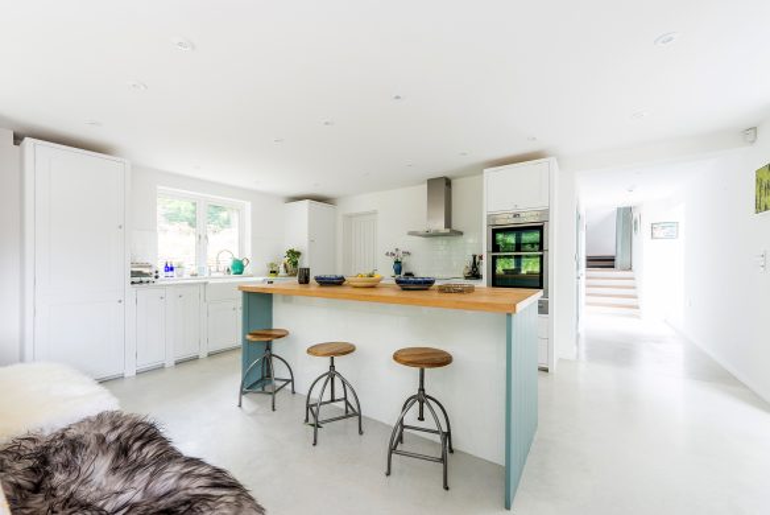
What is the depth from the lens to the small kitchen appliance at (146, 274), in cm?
383.4
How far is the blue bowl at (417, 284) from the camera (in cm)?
221.9
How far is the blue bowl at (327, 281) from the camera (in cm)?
274.2
